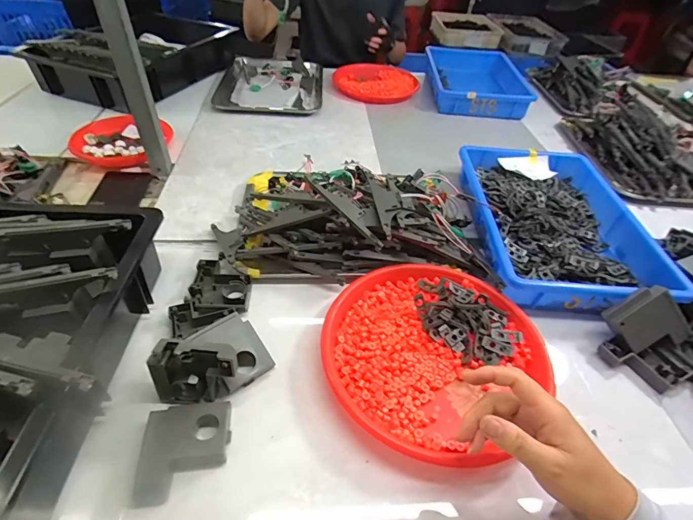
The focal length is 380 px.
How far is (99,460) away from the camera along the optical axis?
1.156ft

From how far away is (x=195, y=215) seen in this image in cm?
63.4

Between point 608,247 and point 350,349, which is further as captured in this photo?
point 608,247

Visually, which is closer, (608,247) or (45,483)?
(45,483)

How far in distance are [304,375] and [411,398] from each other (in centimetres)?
12.1

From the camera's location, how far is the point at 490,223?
22.75 inches

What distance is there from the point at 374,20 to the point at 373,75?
0.564 feet

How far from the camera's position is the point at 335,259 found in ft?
1.762

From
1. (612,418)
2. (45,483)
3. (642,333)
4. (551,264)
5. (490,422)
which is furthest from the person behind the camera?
(551,264)

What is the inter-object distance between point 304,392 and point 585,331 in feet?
1.262

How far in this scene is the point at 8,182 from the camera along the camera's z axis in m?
0.648

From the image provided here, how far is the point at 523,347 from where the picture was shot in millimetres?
460

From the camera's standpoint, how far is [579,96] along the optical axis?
42.52 inches

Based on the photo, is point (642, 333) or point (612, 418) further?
point (642, 333)

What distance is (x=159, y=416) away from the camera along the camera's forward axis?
0.372 m

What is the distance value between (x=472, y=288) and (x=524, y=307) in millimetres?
81

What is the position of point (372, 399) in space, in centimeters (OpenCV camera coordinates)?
(2.8, 14.8, 40.7)

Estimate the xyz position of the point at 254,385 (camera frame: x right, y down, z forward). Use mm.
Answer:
(-102, 139, 422)

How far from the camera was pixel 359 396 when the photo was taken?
16.05 inches

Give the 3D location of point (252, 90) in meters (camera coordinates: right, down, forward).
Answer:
(-0.254, -0.459, 1.034)

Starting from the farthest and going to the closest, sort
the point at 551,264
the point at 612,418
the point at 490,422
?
the point at 551,264, the point at 612,418, the point at 490,422

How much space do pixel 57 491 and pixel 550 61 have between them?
58.91 inches

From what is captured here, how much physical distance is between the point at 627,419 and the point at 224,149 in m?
0.790
